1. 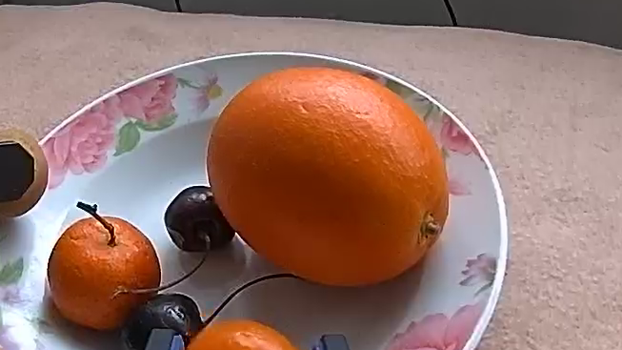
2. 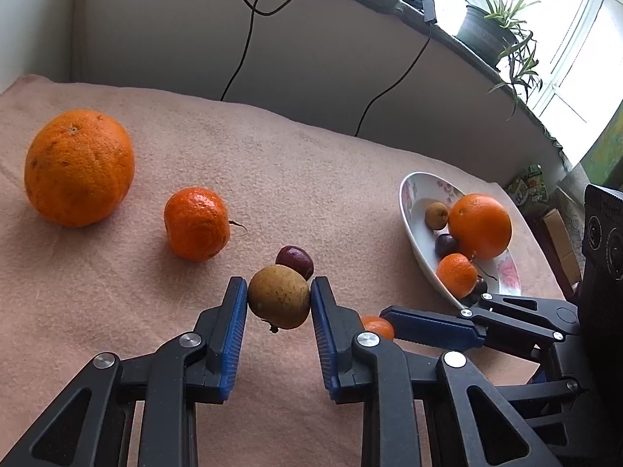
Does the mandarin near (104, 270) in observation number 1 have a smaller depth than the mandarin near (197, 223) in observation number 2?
no

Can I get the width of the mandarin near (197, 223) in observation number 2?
3.4 cm

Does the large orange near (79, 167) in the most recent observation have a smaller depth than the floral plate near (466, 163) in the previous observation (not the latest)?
yes

